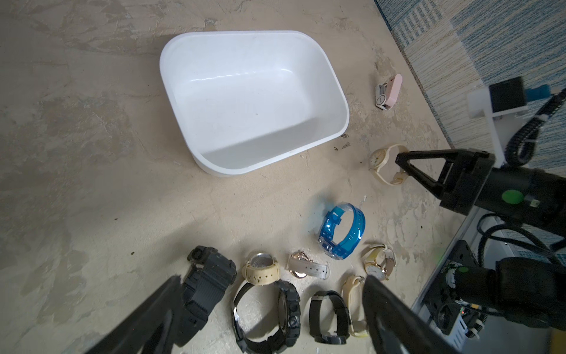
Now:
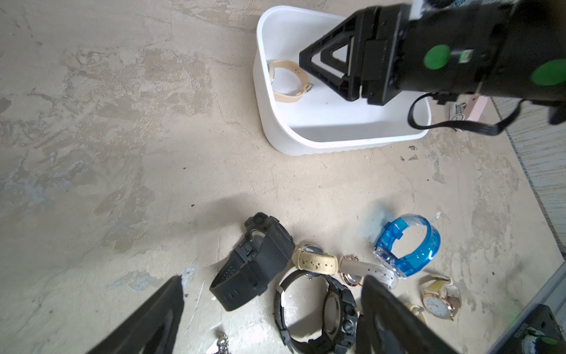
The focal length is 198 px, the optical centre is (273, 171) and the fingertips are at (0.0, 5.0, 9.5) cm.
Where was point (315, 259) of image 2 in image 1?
[256, 274]
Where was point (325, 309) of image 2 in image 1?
[279, 307]
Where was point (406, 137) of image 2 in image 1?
[333, 136]
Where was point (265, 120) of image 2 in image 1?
[192, 152]
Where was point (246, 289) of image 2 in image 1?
[188, 328]
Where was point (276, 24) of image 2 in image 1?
[183, 52]
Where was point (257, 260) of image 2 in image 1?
[194, 299]
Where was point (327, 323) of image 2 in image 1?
[280, 320]
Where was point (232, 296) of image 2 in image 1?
[181, 333]
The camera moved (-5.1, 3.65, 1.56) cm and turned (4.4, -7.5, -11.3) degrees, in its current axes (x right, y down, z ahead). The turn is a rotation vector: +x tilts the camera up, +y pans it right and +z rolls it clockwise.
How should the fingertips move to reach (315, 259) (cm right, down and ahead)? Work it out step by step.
In image 1: (256, 274)
Lens distortion: small
Without the rotation = (256, 274) rotated by (-4.4, 7.5, 11.3) degrees = (260, 290)
Shift in x = 260 − 315 = -55 px
Pixels from centre = 260 − 273 = -13 px
Depth = (focal length × move right − pixels from centre × move ahead) / shift = (198 × (-5.1) − (-13) × 1.56) / (-55) = (-1009.8 − (-20.28)) / (-55) = -989.52 / (-55) = 18.0 cm
Right of the camera ≈ 3.8 cm
Down from the camera ≈ 7.5 cm
Offset = (right, down, depth) − fingertips = (3.8, 7.5, 18.0) − (0.0, 5.0, 9.5) = (3.8, 2.5, 8.5) cm
Between the fingers? no
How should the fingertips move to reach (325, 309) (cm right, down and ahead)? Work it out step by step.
In image 1: (279, 307)
Lens distortion: small
Without the rotation = (279, 307) rotated by (-4.4, 7.5, 11.3) degrees = (276, 332)
Shift in x = 276 − 325 = -49 px
Pixels from centre = 276 − 273 = 3 px
Depth = (focal length × move right − pixels from centre × move ahead) / shift = (198 × (-5.1) − 3 × 1.56) / (-49) = (-1009.8 − 4.68) / (-49) = -1014.48 / (-49) = 20.7 cm
Right of the camera ≈ 5.5 cm
Down from the camera ≈ 13.6 cm
Offset = (right, down, depth) − fingertips = (5.5, 13.6, 20.7) − (0.0, 5.0, 9.5) = (5.5, 8.6, 11.2) cm
Between the fingers? no
